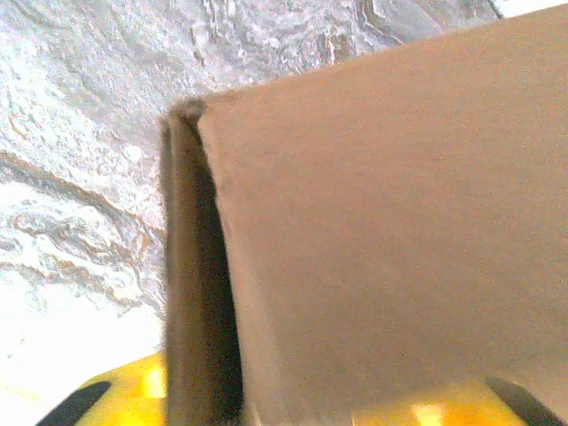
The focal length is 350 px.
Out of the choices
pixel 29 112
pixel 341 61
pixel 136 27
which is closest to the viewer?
pixel 29 112

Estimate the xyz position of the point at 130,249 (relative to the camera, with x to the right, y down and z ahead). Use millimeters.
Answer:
(-111, 26, 244)

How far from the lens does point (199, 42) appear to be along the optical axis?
24.5 centimetres

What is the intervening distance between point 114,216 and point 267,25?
0.184m

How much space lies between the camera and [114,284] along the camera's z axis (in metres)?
0.242

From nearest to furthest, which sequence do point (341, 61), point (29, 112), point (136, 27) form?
point (29, 112)
point (136, 27)
point (341, 61)

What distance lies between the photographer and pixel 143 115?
0.767ft

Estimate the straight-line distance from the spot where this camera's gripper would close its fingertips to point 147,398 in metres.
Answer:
0.042

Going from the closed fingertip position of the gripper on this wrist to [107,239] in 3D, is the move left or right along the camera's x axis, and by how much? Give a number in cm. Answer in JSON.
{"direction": "left", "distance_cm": 12.4}

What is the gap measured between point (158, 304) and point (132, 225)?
0.210ft

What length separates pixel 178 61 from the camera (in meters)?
0.240

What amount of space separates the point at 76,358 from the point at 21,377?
3.1 cm

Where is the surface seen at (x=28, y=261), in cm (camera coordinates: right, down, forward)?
(-16.1, 3.0, 21.3)

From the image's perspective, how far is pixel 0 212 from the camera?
0.202m

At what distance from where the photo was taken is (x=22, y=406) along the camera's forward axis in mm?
225

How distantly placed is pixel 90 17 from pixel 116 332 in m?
0.208

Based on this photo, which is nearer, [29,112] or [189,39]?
[29,112]

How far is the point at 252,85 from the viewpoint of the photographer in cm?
27.1

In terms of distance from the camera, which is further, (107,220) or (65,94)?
(107,220)

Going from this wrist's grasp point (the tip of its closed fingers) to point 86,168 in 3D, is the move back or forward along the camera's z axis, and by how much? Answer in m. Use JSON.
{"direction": "forward", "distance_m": 0.129}

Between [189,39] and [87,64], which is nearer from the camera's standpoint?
[87,64]

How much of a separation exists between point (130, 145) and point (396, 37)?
0.890 feet

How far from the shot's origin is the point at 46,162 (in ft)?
0.688

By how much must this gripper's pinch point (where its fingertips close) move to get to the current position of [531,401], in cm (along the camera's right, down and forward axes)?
(3.8, -0.4, -3.7)

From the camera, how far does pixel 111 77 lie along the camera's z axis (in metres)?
0.220

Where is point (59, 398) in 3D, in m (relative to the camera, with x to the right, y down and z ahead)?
(-0.156, 0.127, 0.235)

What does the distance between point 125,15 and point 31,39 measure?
5.5 cm
